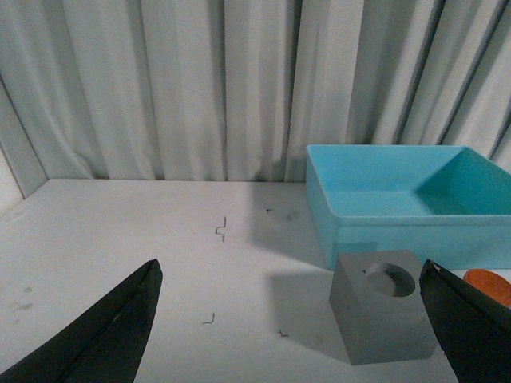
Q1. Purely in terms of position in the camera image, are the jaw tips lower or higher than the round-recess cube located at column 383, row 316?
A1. higher

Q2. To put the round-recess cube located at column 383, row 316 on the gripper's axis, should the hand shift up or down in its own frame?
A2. down

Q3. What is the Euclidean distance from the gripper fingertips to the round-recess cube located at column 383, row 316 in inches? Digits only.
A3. 9.6

